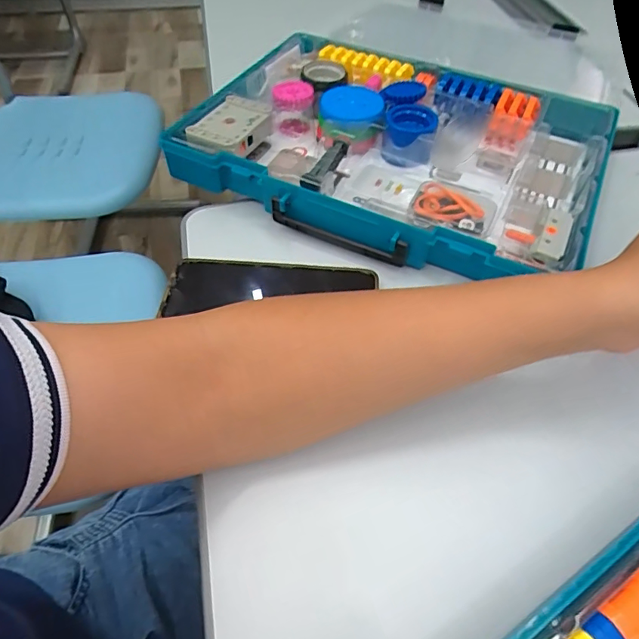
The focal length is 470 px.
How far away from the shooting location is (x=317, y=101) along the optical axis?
1.478ft

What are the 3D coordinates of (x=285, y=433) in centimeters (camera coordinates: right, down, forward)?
(-1.9, 6.4, 26.7)

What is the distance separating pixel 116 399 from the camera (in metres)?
0.209

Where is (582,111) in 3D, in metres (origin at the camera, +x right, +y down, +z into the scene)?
(0.245, -0.193, 0.439)

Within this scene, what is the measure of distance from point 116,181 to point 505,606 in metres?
1.028

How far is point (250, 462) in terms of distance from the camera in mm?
281

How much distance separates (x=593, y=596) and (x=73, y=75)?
2.074m

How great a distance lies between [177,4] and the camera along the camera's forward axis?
1717 mm

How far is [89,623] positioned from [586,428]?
0.384 m

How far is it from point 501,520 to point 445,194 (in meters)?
0.240

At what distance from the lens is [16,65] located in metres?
1.705

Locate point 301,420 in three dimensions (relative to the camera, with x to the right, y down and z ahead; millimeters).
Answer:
(-10, 56, 263)

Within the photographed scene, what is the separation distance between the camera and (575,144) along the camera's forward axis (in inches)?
17.95

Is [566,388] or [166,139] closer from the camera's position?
[566,388]

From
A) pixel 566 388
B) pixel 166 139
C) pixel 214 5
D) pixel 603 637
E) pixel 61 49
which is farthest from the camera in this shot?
pixel 61 49

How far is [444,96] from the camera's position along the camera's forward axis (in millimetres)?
451

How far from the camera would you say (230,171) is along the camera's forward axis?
400 mm

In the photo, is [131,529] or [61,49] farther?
[61,49]

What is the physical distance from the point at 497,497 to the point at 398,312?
5.11 inches

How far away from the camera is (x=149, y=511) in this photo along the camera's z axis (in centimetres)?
44.1

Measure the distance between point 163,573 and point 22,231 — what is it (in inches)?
46.80

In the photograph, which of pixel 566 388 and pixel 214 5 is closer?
pixel 566 388

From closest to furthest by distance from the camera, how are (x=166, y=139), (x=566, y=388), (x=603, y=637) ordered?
(x=603, y=637)
(x=566, y=388)
(x=166, y=139)
